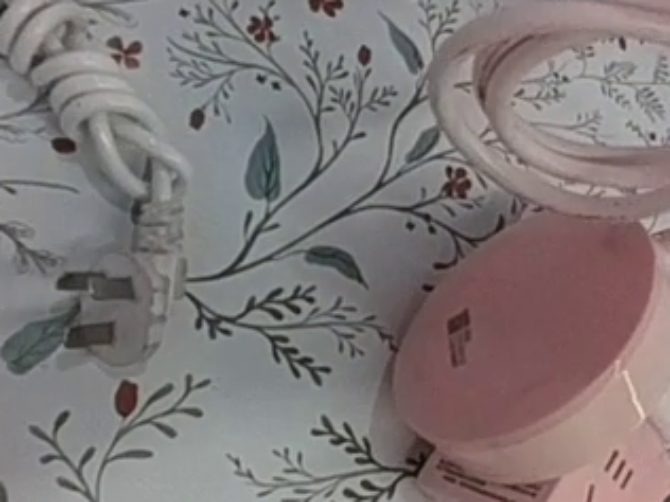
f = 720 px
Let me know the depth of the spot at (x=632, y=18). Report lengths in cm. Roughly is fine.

Around 14cm

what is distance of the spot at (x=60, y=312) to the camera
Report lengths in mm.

Around 215mm

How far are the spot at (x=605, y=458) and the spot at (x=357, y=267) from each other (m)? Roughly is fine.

Around 0.11m

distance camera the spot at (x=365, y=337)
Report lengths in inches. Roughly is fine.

Around 10in

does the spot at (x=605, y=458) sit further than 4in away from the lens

Yes

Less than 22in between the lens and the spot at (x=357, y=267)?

Yes

